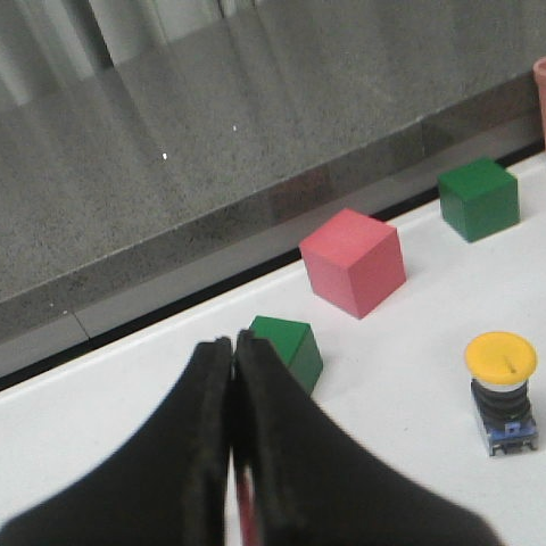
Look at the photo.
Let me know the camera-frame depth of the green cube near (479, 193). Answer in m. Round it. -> 0.48
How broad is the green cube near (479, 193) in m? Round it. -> 0.07
